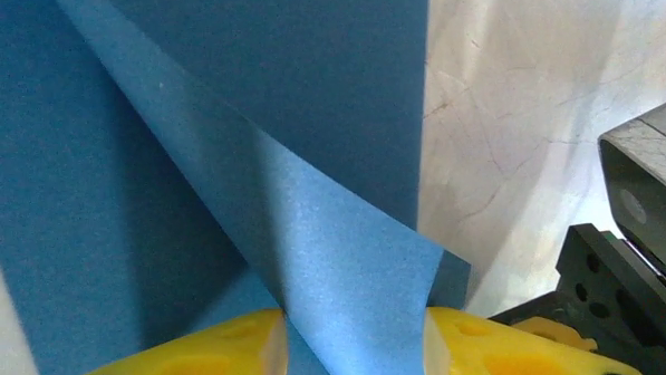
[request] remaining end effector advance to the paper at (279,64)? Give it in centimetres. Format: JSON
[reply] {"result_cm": 2.1}
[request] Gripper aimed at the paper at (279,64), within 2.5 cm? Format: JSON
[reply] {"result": false}
